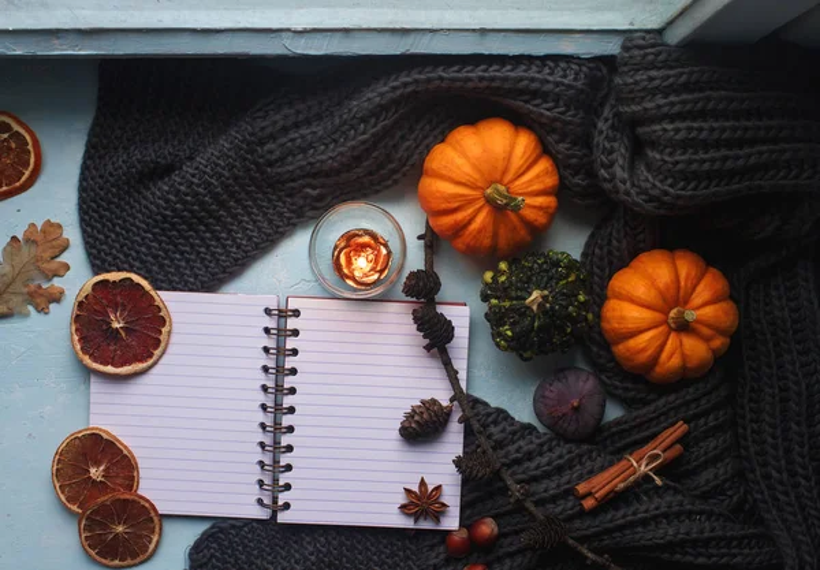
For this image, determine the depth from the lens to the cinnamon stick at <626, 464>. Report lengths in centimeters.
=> 84.1 centimeters
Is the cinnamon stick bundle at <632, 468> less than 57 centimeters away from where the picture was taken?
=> no
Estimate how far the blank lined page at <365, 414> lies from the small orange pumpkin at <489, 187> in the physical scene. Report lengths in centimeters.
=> 17.7 centimeters
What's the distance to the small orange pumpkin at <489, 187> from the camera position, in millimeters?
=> 807 millimeters
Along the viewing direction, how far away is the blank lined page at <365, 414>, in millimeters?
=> 862 millimeters
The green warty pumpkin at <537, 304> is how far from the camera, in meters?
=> 0.804 meters
